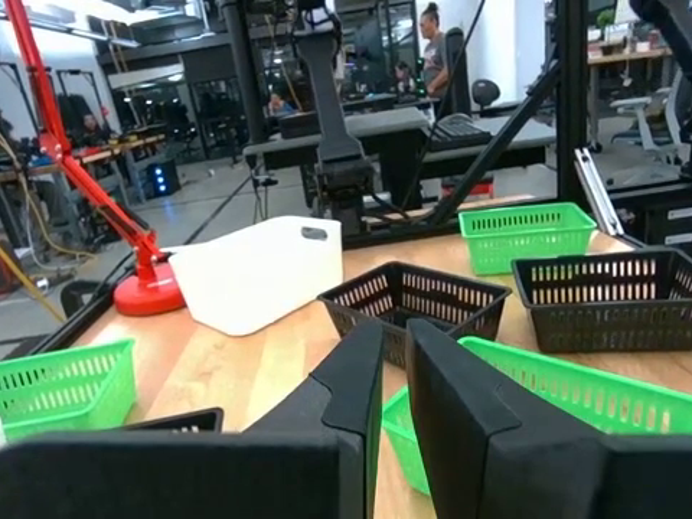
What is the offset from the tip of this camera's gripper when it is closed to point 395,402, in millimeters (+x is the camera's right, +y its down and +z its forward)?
(22, 72, 189)

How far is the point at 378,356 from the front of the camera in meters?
0.085

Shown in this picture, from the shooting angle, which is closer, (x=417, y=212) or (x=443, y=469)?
(x=443, y=469)

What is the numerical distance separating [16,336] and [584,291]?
3.187m

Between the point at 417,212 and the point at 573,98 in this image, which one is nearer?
the point at 573,98

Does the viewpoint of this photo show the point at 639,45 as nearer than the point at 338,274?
No

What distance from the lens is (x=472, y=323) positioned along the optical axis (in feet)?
1.302

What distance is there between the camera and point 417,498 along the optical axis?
294 mm

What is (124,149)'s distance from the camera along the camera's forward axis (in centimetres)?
377.0

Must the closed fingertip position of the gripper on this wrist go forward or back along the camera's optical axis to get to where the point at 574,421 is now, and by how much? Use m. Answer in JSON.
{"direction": "back", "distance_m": 0.049}

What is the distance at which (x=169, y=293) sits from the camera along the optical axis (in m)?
0.641

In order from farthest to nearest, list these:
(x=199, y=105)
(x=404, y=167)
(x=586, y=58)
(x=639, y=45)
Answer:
(x=199, y=105) → (x=639, y=45) → (x=404, y=167) → (x=586, y=58)

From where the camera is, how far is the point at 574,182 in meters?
0.750

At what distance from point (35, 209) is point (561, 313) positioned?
405.0 centimetres

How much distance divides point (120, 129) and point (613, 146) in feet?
14.039

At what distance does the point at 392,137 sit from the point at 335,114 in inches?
12.81

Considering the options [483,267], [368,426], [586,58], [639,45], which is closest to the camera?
[368,426]

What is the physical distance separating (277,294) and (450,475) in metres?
0.491

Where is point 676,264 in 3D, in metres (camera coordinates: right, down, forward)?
(0.320, 0.005, 0.447)

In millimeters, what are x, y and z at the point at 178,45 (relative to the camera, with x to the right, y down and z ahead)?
(-1486, -1896, 4130)

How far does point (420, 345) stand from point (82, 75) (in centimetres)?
483.6

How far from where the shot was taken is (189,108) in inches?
167.84

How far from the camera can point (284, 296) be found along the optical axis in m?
0.564

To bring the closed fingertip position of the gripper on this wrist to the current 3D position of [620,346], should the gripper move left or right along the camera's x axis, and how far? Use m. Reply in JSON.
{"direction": "right", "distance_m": 0.225}

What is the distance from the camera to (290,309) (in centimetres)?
57.6

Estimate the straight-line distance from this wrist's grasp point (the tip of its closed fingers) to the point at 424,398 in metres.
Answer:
0.024

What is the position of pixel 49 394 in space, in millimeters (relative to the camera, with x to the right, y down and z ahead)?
(-279, 127, 436)
